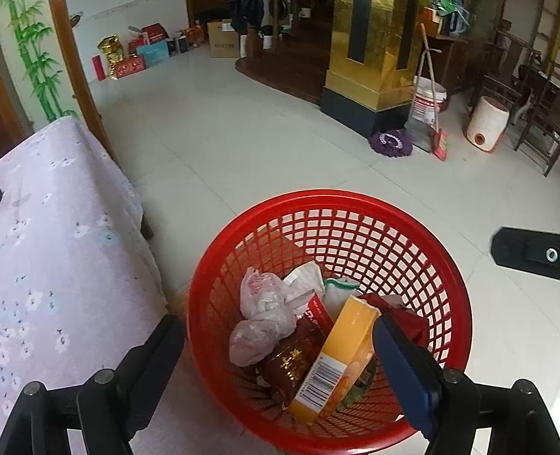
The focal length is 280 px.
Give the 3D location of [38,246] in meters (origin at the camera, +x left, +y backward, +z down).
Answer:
(0.289, -0.245, 0.018)

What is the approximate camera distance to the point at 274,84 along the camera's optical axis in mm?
2236

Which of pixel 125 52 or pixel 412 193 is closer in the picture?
pixel 412 193

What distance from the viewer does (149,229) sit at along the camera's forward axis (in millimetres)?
1209

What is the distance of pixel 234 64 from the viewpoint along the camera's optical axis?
2.745 meters

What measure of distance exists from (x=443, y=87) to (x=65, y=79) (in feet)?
7.518

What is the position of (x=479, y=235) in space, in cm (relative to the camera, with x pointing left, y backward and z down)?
(-106.6, -123.1, 2.6)

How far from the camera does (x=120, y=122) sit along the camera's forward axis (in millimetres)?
2018

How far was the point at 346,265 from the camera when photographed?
294 mm

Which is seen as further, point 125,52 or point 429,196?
point 125,52

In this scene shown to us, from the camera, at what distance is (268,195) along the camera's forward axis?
138.3 centimetres

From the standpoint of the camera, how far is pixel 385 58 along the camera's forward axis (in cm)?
134.0

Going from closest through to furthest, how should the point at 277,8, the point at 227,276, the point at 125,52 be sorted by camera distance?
the point at 227,276, the point at 277,8, the point at 125,52

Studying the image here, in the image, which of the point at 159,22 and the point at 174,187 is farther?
the point at 159,22

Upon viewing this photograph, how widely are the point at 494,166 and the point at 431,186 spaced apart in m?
0.823

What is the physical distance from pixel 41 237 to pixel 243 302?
0.268 m

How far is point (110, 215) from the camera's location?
0.952 feet

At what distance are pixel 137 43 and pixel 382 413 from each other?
440.5cm

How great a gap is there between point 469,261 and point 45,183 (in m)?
1.527

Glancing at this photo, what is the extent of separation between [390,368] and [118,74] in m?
4.127

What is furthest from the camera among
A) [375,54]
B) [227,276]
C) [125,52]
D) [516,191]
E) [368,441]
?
[125,52]

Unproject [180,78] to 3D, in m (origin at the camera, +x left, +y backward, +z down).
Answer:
(1.053, -2.582, -1.601)

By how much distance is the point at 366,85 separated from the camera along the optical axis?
60.72 inches
